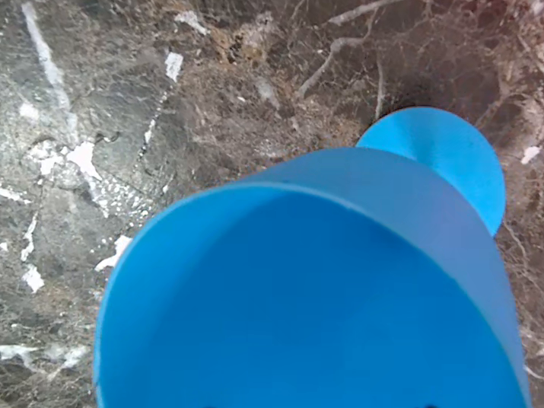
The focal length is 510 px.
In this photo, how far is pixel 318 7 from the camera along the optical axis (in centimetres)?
21.1

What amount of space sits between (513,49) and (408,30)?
5.6 cm

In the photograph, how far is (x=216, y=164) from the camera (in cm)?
24.3

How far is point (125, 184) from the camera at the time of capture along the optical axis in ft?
0.795

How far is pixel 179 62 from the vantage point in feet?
0.709

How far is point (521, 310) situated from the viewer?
32.1 centimetres

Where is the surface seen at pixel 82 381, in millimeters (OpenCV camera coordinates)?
(-100, 88, 299)

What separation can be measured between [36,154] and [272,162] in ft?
0.337

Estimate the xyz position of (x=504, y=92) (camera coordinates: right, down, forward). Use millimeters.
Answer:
(117, -52, 243)

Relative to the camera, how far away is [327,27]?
216 millimetres

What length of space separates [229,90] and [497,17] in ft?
0.422

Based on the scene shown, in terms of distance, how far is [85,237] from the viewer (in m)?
0.253

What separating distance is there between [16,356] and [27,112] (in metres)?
0.128

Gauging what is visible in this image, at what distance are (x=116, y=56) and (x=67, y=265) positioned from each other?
102 millimetres

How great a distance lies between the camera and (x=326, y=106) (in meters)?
0.235

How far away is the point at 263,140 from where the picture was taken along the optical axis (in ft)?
0.787

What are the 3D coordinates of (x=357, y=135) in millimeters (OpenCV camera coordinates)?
(43, -32, 245)
